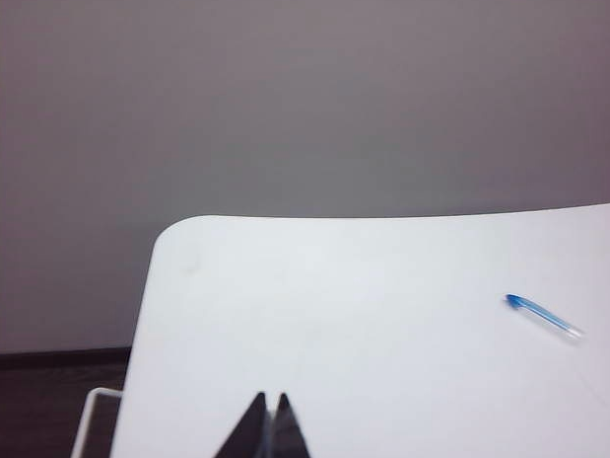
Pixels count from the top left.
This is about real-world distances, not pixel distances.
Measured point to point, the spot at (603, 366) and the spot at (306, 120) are fifty-seven centimetres apart.
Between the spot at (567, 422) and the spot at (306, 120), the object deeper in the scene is the spot at (306, 120).
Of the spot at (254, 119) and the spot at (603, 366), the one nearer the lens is the spot at (603, 366).
